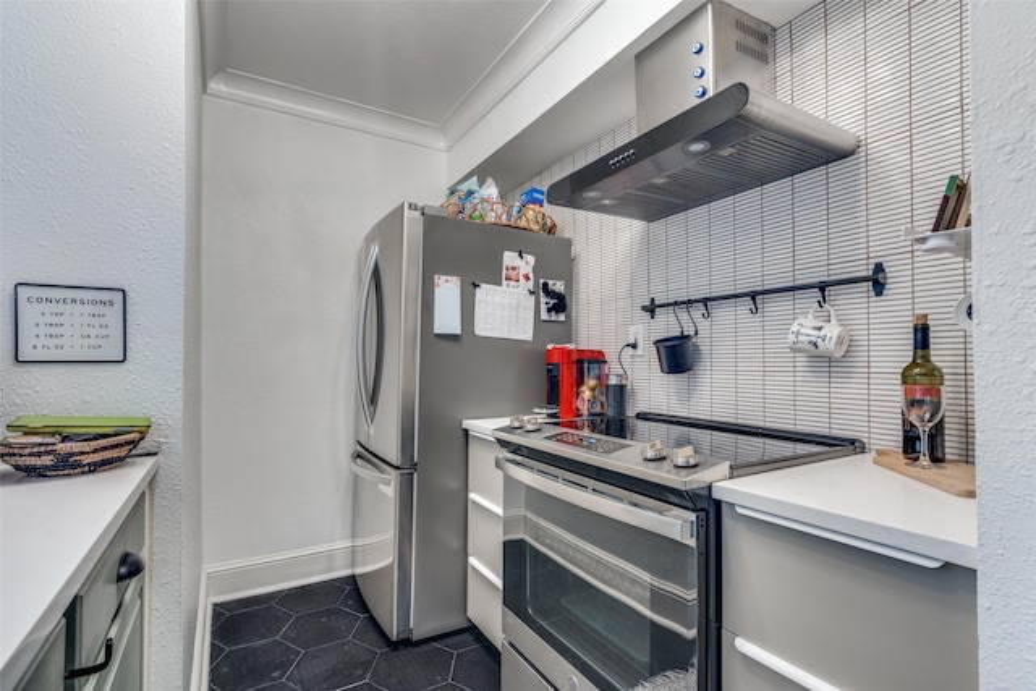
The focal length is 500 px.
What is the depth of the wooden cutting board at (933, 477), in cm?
98.7
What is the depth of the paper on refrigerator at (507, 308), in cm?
214.1
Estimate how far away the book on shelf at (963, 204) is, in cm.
99.9
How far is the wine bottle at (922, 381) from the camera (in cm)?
110.7
